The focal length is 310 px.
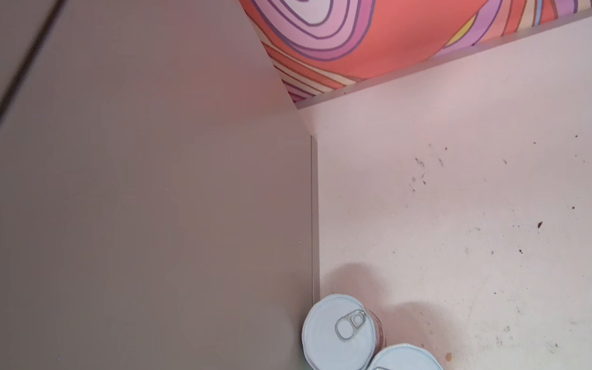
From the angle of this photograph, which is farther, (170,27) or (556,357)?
(556,357)

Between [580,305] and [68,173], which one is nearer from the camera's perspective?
[68,173]

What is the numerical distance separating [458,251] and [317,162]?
0.765ft

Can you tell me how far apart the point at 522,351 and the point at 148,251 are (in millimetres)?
335

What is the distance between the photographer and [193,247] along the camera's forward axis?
0.193 meters

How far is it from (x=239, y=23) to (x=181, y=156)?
17.4 centimetres

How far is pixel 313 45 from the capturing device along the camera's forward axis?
51.0cm

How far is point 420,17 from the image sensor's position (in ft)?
1.528

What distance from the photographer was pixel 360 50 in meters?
0.512

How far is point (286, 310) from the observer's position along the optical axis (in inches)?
11.67

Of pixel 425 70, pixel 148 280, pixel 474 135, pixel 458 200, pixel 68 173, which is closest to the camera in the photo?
pixel 68 173

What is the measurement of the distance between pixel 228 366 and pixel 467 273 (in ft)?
0.875

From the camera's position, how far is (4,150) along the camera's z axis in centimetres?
11.8

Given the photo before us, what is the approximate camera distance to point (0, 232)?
0.364 ft

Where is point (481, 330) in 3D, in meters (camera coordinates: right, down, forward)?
(0.191, 0.140, 0.293)

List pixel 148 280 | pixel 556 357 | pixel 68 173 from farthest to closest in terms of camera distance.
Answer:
pixel 556 357, pixel 148 280, pixel 68 173

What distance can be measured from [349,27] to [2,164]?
0.462 m

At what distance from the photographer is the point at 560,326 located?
0.268 metres

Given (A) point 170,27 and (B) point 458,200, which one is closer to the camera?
(A) point 170,27

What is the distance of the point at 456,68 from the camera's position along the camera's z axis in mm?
463

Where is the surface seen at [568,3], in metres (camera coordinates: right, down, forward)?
(0.396, -0.245, 0.438)

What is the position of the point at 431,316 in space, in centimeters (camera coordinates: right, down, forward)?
(14.9, 13.5, 31.9)

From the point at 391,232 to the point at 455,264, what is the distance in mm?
83
